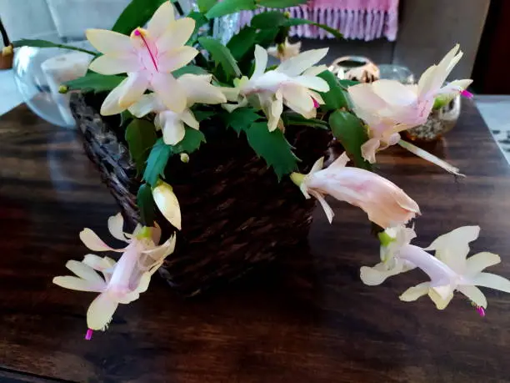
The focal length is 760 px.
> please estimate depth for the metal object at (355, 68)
0.717m.
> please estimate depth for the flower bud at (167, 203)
0.393m.
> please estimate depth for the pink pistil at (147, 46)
0.364m.
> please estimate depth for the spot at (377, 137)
0.423m.
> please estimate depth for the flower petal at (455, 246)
0.434m.
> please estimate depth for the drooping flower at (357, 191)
0.388m.
